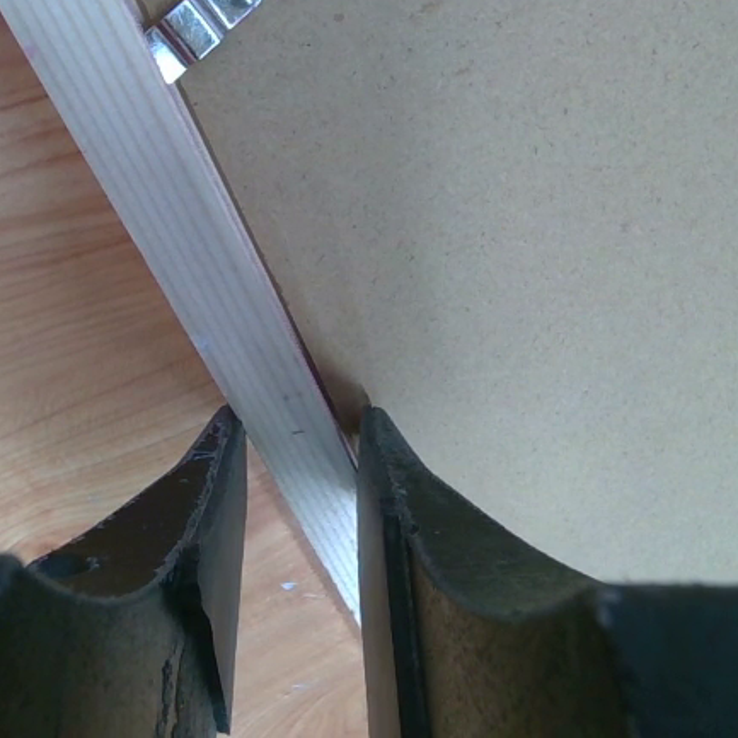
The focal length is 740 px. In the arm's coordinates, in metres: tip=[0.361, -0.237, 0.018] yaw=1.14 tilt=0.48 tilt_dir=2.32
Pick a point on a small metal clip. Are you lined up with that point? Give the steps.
Small metal clip: at (203, 17)
Spot straight below the gripper: (302, 421)
Offset right in the picture: about -0.017 m
Offset up in the picture: about 0.076 m
Picture right, in the arm's axes = (cos(yaw), sin(yaw)) = (cos(1.14), sin(1.14)) = (0.418, 0.909)
Picture up, in the arm's axes = (-sin(yaw), cos(yaw)) = (-0.909, 0.418)
Move = offset right * picture right + offset up * picture up = -0.017 * (0.418, 0.909) + 0.076 * (-0.909, 0.418) = (-0.076, 0.016) m
New position = tip + move = (0.361, -0.237) + (-0.076, 0.016) = (0.285, -0.221) m
Length of the move = sqrt((-0.076)^2 + 0.016^2) = 0.078 m
Lined up (within 0.02 m)? 0.078 >= 0.02, so no
